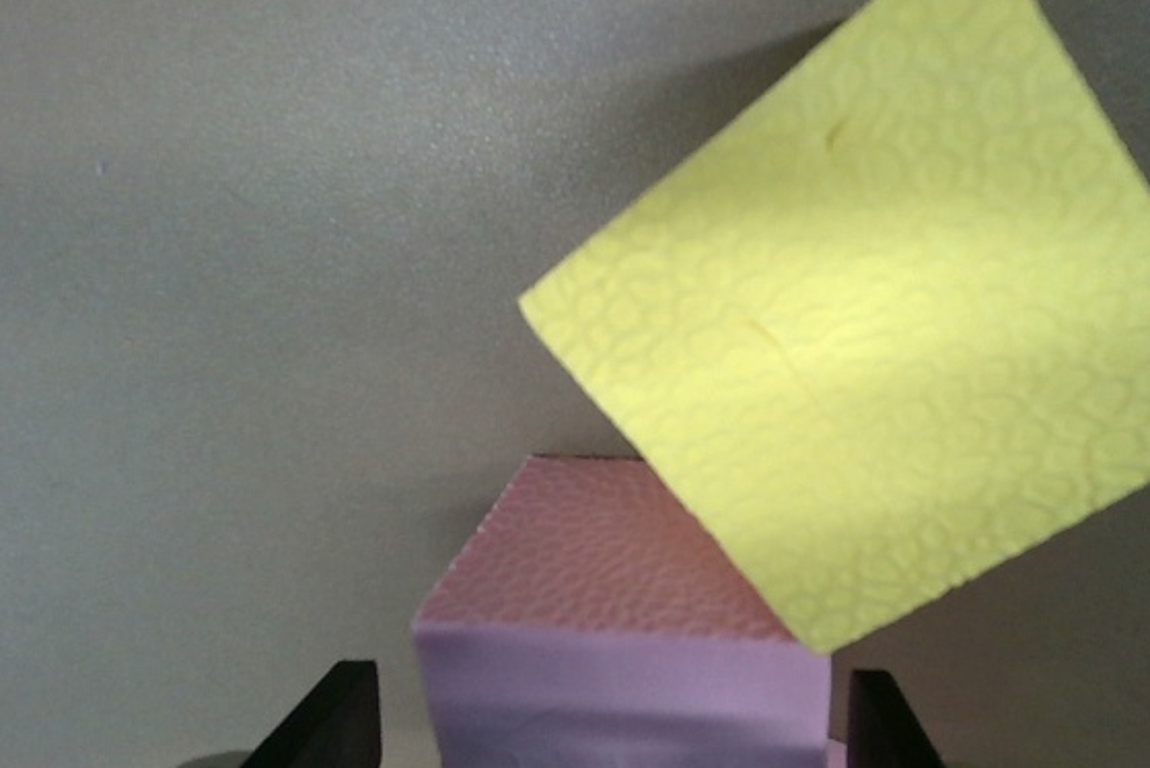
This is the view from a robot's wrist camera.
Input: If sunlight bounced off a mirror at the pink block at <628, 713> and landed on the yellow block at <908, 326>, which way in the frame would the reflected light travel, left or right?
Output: Right
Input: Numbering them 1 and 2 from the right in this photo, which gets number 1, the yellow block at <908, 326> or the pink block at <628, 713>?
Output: The yellow block
